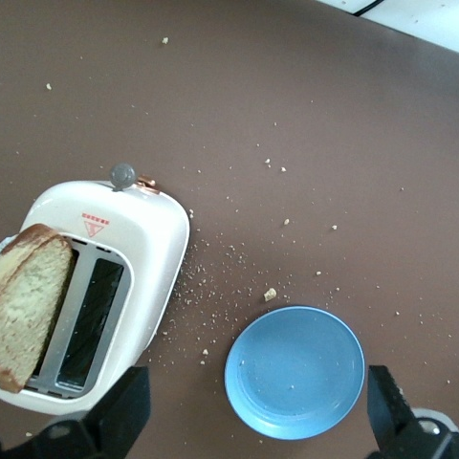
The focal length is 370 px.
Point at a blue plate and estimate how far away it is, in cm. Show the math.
Location: (295, 372)
Endpoints: (245, 422), (344, 323)
Size in pixels = √((344 - 245)² + (422 - 323)²) = 140 px
True size ≈ 19.6 cm
Distance from the camera = focal length × true size / size in pixels = 370 × 19.6 / 140 = 51.8 cm
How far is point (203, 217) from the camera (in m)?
0.50
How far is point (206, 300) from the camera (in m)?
0.51
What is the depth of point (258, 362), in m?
0.53
